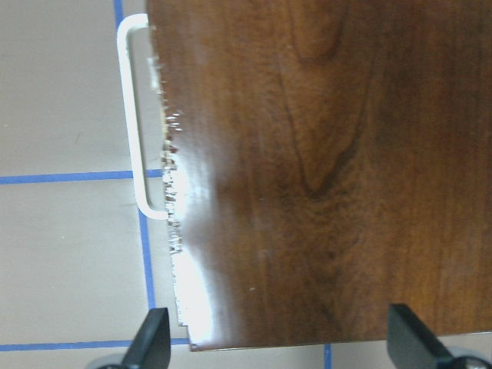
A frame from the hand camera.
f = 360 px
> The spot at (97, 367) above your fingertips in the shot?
No
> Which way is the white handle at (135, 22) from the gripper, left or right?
Left
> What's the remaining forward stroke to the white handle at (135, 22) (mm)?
143 millimetres
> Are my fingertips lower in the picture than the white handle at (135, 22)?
Yes
